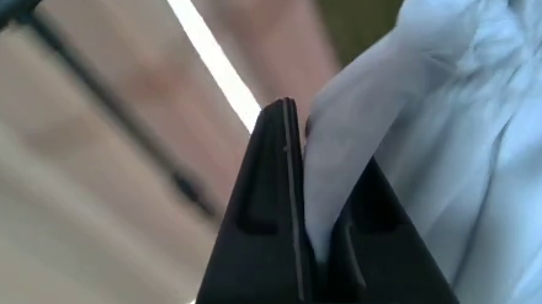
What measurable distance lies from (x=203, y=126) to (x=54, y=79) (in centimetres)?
25.8

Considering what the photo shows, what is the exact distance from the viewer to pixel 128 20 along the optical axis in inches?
23.22

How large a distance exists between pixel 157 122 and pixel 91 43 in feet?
0.60

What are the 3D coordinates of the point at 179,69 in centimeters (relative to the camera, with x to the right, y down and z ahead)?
(-15.3, -13.9, 66.2)

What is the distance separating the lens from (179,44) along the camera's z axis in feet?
2.08

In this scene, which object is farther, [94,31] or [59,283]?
[59,283]

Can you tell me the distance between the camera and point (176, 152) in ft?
2.59

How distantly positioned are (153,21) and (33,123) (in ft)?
0.87

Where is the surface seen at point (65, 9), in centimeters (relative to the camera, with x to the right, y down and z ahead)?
(-29.4, -20.5, 56.1)

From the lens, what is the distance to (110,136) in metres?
0.72

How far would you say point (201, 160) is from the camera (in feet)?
2.65

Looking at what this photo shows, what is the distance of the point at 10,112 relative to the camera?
2.071 feet

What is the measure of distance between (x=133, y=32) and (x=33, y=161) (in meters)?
0.31

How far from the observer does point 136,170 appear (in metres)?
0.78

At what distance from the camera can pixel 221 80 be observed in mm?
706

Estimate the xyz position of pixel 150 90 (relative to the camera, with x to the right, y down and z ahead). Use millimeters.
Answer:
(-205, -106, 679)

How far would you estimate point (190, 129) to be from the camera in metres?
0.75

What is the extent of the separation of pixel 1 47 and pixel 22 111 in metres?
0.11

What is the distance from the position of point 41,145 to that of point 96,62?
0.19 meters
